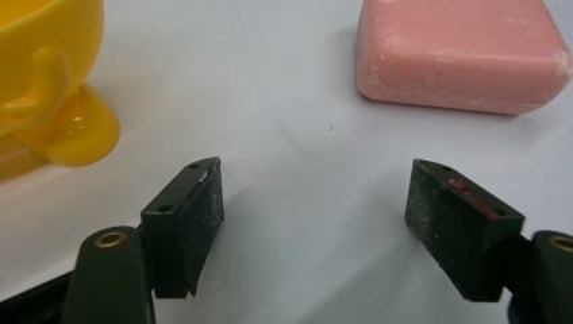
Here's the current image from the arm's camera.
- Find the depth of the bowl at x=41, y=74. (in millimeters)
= 77
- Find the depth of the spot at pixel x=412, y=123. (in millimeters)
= 126
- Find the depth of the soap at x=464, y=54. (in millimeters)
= 107
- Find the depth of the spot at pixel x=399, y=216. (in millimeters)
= 105
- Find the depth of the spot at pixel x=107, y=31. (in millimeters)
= 155
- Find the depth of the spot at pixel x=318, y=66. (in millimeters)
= 143
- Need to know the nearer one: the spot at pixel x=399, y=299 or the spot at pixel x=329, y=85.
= spot at pixel x=399, y=299
